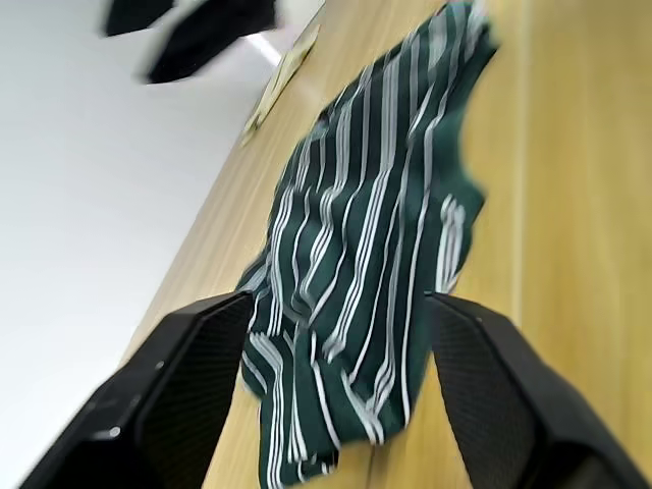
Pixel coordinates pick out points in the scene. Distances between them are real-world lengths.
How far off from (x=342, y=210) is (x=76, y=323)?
636 millimetres

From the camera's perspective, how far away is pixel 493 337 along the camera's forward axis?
65 mm

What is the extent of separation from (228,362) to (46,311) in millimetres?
695

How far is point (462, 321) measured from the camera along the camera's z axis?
0.075 m

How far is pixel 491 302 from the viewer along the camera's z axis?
0.137 metres

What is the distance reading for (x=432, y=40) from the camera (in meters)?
0.243

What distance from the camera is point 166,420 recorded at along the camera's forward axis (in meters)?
0.057

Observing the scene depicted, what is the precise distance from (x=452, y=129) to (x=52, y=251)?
2.395ft

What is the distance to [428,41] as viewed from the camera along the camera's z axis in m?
0.245

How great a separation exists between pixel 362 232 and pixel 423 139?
7.3 cm

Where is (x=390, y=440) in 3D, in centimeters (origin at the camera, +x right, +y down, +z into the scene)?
(2.8, 8.1, 14.2)

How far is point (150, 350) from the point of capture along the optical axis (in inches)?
2.42

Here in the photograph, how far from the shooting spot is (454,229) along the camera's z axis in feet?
0.541

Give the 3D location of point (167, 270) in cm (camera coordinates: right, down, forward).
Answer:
(-38.0, 1.3, 72.1)

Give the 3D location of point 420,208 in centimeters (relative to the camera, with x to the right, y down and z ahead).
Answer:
(5.4, -3.4, 18.5)

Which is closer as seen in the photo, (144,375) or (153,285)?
(144,375)

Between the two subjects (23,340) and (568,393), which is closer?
(568,393)

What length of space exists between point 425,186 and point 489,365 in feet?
0.478

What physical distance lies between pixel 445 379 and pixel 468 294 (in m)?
0.068

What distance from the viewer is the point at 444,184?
182 millimetres
